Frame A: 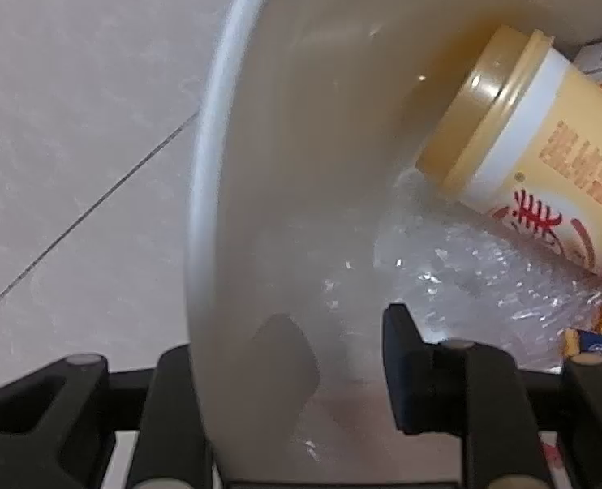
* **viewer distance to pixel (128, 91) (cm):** 39
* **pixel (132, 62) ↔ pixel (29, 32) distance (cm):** 10
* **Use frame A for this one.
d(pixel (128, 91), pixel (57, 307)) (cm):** 15
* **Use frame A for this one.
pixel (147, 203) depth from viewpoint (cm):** 38
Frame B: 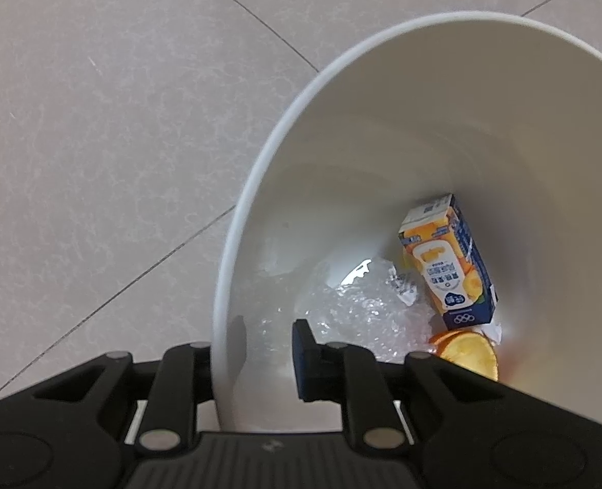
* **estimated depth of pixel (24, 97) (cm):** 46
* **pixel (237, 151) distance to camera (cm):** 42
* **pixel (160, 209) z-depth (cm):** 41
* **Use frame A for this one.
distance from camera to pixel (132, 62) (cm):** 39
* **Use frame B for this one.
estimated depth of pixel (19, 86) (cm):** 46
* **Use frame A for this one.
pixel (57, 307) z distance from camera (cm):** 39
